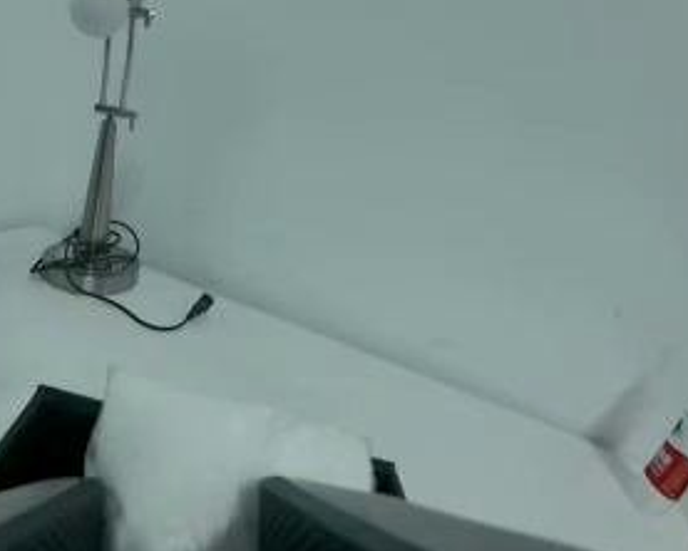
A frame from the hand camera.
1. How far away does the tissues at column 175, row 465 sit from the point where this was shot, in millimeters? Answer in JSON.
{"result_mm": 100}
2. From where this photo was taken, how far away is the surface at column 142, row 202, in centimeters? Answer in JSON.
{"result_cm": 57.5}
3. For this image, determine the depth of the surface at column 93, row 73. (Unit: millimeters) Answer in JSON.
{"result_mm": 536}
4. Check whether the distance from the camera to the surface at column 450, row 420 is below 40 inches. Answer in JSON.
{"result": true}
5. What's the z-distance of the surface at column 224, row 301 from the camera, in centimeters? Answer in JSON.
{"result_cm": 55.0}
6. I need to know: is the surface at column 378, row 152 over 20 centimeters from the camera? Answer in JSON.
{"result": true}
